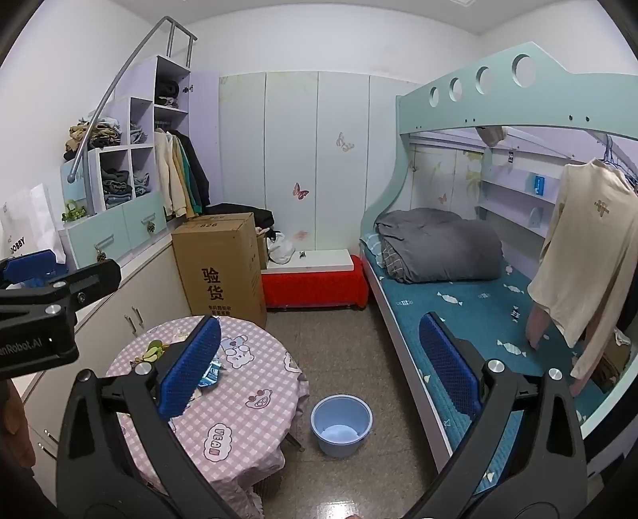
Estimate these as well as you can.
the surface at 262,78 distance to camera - 1.53 metres
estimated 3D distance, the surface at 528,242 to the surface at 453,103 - 1.27 metres
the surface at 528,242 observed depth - 1.40 metres
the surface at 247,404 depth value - 0.45 metres
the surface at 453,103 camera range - 0.90 metres
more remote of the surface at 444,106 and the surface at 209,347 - the surface at 444,106
